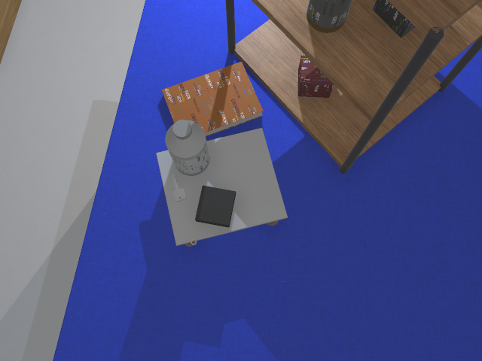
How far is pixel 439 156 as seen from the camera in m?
1.03

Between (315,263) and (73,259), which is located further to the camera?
(73,259)

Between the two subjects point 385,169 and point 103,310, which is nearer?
point 103,310

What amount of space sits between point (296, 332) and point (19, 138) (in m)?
1.58

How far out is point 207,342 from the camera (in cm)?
93.1

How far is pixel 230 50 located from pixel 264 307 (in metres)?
0.56

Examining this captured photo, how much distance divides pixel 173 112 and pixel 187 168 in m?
0.19

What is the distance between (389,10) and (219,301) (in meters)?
0.60

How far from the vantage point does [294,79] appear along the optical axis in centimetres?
106.3

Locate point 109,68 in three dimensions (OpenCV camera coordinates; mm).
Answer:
(-572, -487, 2127)

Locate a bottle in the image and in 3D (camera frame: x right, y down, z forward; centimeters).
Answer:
(187,147), at (-8.9, -5.5, 81.6)

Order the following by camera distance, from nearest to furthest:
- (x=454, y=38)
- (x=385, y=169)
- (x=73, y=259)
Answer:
(x=454, y=38) → (x=385, y=169) → (x=73, y=259)

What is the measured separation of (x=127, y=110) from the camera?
1.06m

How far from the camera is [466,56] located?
3.061 feet

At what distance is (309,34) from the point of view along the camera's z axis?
812mm

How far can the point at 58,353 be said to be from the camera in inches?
36.49

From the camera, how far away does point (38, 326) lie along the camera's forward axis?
1.84m

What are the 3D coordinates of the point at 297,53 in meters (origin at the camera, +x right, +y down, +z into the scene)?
(0.124, -0.282, 1.080)
